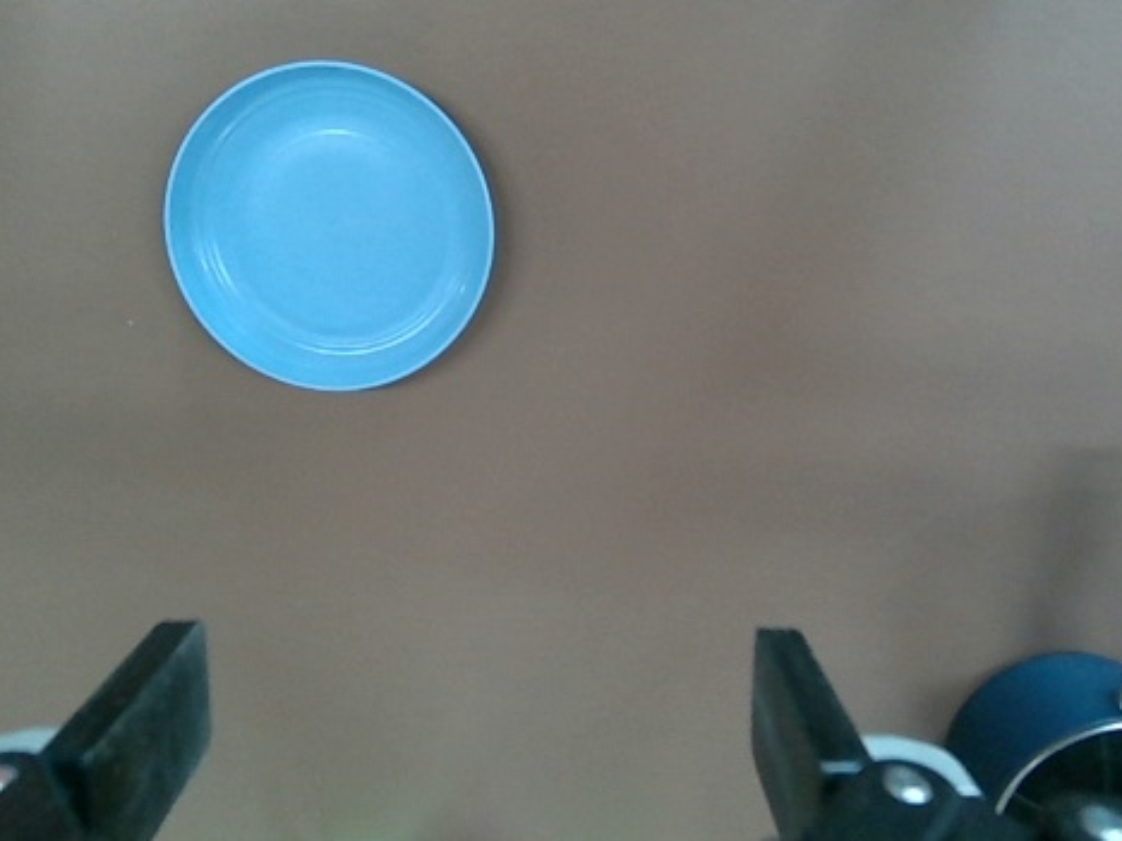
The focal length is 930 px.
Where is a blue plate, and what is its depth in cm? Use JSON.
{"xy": [329, 200], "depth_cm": 57.4}
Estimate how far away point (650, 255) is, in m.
0.582
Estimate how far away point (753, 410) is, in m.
0.602
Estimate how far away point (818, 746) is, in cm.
11.5
